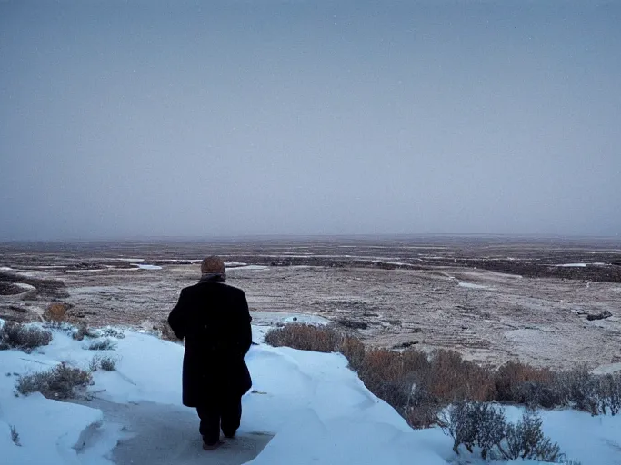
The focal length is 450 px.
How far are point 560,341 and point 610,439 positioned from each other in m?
8.56

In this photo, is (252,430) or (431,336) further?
(431,336)

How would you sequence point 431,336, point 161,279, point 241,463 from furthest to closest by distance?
point 161,279 → point 431,336 → point 241,463

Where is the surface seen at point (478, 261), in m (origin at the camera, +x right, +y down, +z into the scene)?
(16.67, 2.87, 42.78)

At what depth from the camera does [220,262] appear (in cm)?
414

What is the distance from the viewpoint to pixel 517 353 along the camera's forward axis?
1051 centimetres

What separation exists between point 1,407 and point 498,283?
81.2ft

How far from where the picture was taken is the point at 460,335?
41.6 ft

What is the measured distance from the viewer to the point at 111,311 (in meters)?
16.9

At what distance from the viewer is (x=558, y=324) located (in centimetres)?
1402

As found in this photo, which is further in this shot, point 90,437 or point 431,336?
point 431,336

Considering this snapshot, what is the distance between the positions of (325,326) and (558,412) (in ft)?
26.7

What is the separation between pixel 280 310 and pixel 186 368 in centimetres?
1296

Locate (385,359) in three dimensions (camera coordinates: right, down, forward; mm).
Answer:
(1253, 2110, 7306)

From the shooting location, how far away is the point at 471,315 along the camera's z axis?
51.9ft

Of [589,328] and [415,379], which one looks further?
[589,328]

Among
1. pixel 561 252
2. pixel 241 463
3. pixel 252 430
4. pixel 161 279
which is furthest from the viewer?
pixel 561 252

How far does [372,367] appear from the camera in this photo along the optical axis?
22.6ft

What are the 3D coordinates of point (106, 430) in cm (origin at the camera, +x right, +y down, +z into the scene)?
(-190, 187, 434)

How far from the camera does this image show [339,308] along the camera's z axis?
17551 millimetres

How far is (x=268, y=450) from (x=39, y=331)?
16.3ft

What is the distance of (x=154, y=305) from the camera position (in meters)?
18.2

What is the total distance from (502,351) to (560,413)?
20.2 feet
